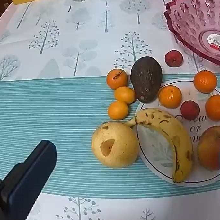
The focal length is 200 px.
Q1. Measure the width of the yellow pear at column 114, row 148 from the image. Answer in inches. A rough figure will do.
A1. I'd estimate 3 inches.

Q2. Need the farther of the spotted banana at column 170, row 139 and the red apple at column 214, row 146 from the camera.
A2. The spotted banana is more distant.

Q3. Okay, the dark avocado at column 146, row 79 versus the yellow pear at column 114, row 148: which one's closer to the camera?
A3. Looks like the yellow pear.

